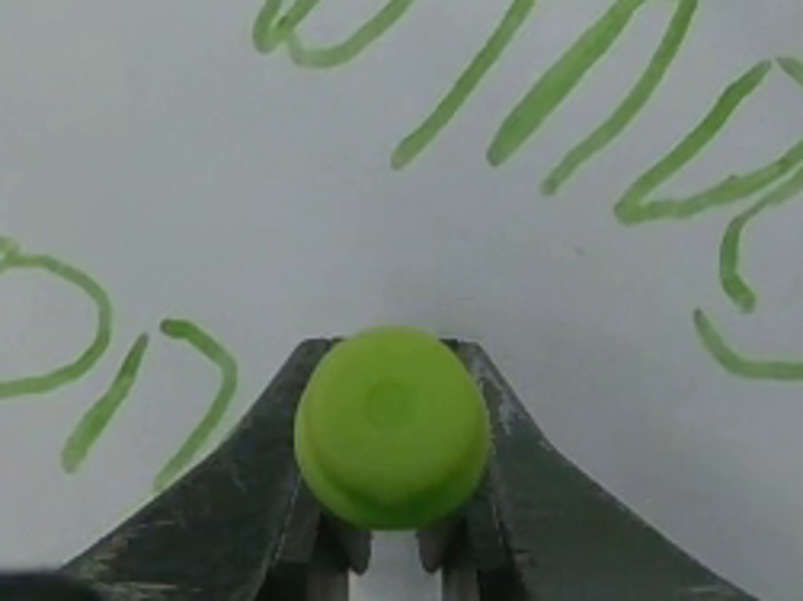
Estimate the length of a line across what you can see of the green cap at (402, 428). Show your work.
True size ≈ 1.5 cm
Edges: (295, 428), (487, 428)
Size in the image = 487 − 295 = 192 px
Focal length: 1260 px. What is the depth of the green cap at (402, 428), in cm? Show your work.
Depth = focal length × true size ÷ size in the image = 1260 × 1.5 ÷ 192 = 9.8 cm
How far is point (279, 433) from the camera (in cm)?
11.4
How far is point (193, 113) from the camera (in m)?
0.168
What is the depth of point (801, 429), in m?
0.160
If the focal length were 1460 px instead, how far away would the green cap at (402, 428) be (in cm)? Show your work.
Depth = focal length × true size ÷ size in the image = 1460 × 1.5 ÷ 192 = 11.4 cm
